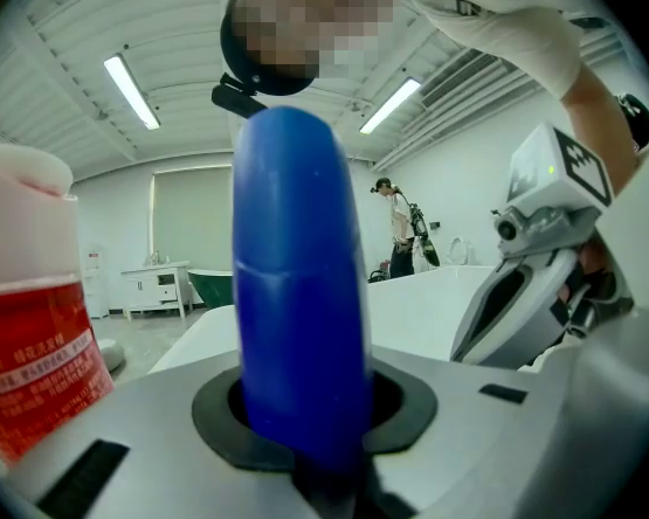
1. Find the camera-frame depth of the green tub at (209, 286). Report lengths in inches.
about 86.0 inches
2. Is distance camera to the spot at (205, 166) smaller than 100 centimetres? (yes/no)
no
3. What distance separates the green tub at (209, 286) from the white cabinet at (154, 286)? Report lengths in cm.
about 99.8 centimetres
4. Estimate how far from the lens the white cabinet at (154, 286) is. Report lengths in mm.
about 2019 millimetres
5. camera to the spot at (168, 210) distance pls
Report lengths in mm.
about 2609 millimetres
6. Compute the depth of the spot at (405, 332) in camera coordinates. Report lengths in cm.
about 79.9 centimetres
